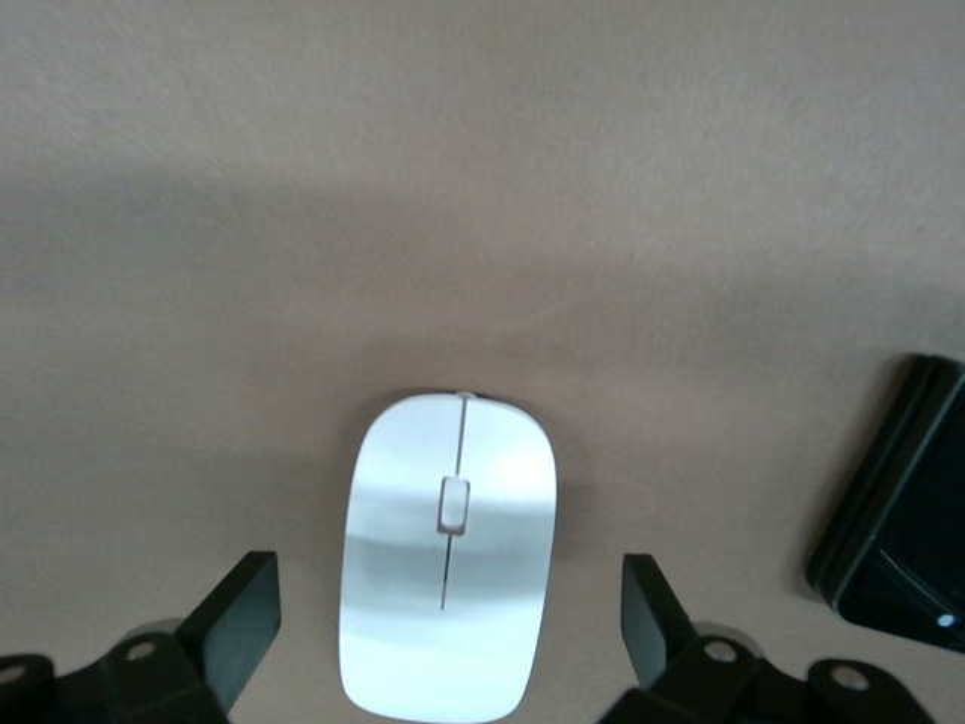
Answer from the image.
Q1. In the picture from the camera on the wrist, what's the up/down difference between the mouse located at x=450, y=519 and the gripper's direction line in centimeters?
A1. 2.4 cm up

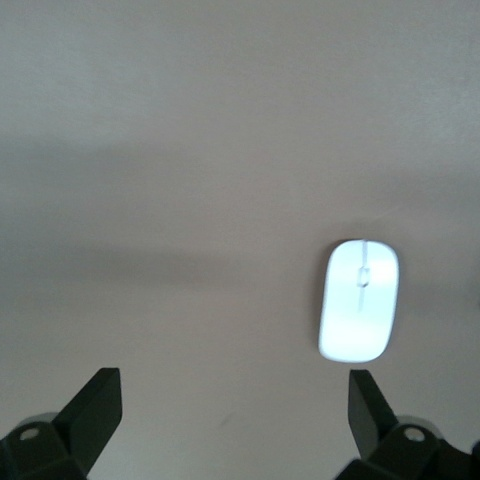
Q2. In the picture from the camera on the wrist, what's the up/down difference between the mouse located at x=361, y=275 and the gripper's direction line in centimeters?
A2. 2.5 cm up

